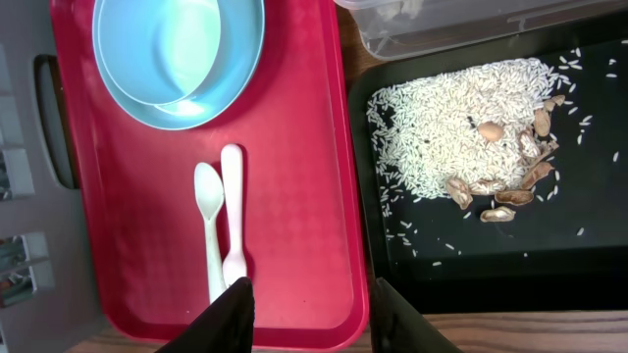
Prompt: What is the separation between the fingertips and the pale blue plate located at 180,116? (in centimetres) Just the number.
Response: 26.9

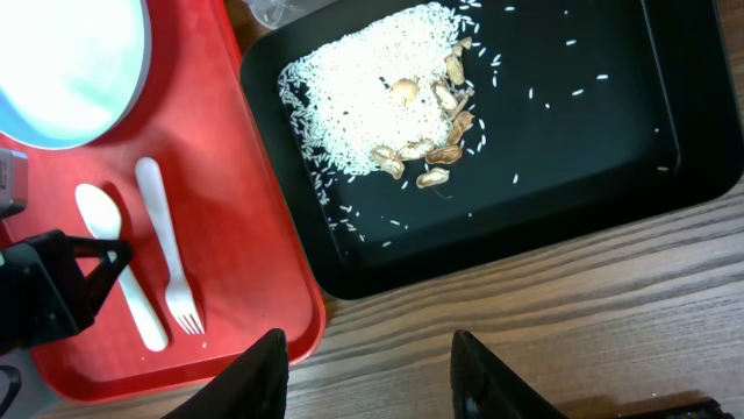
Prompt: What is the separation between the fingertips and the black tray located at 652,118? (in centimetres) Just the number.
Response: 26.0

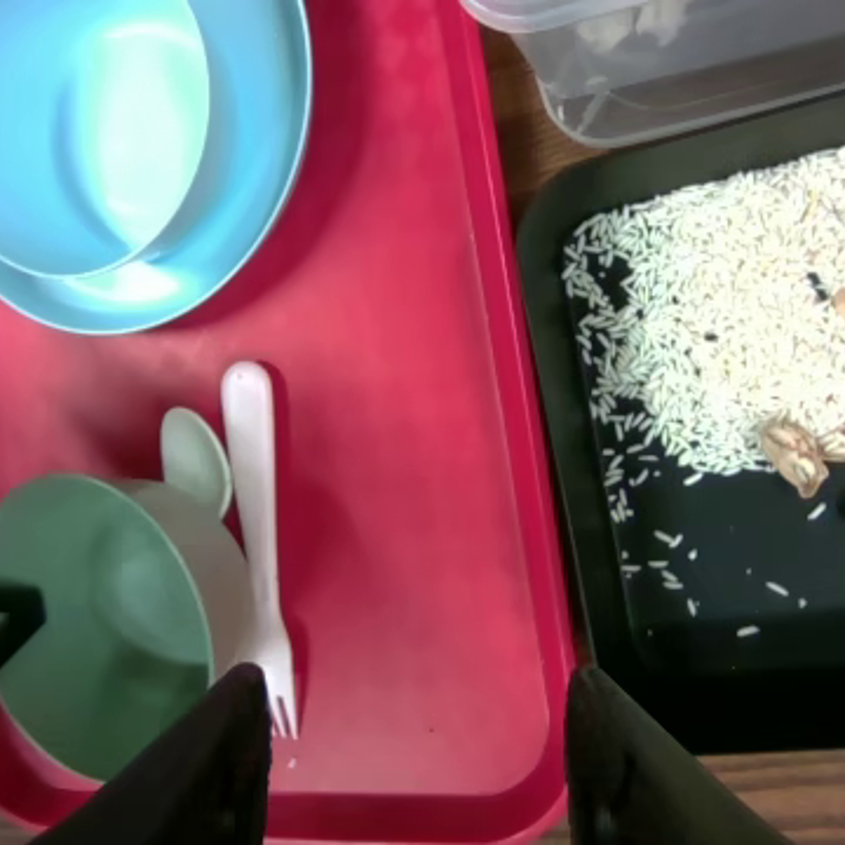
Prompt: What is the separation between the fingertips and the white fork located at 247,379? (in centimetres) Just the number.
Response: 22.6

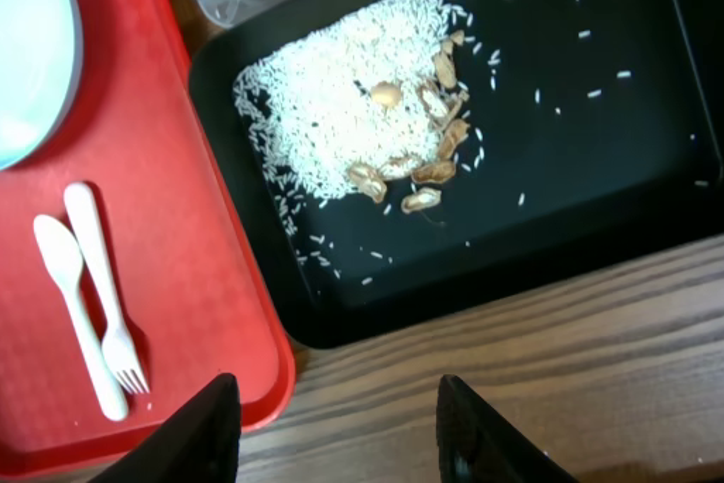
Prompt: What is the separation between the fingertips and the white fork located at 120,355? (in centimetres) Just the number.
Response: 28.5

